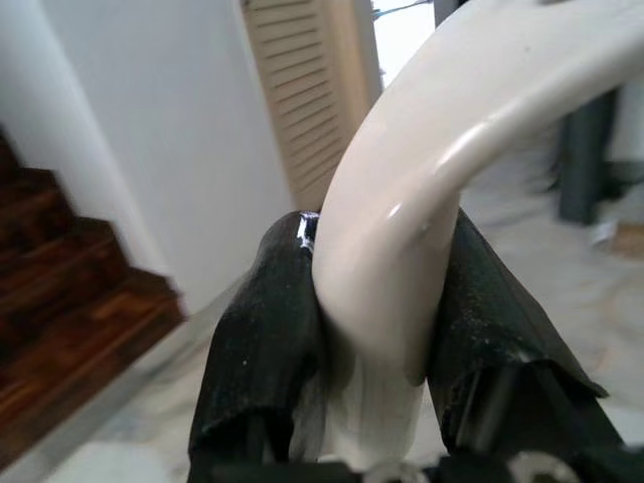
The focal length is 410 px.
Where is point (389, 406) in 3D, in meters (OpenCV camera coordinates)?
(0.013, 0.032, 0.077)

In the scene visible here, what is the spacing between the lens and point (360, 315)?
61mm

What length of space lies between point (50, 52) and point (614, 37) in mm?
1105

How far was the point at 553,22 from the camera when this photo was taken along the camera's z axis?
0.234 ft

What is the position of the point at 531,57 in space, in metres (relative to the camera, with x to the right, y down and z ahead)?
(0.037, -0.032, 0.073)

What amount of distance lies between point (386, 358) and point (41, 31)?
110.6 centimetres

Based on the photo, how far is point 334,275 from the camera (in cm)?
6.0

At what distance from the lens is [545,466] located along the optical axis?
82 millimetres

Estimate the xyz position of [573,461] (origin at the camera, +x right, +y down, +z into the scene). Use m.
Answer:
(0.049, 0.044, 0.079)

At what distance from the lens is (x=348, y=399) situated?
0.248 feet

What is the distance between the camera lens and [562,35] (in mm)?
70

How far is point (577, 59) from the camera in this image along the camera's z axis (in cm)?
6.8

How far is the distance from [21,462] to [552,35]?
114.6cm

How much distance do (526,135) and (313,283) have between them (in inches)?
1.97

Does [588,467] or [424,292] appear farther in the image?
[588,467]

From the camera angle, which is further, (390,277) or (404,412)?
(404,412)

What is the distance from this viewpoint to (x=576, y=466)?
0.262ft

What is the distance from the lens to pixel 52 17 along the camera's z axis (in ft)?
2.797
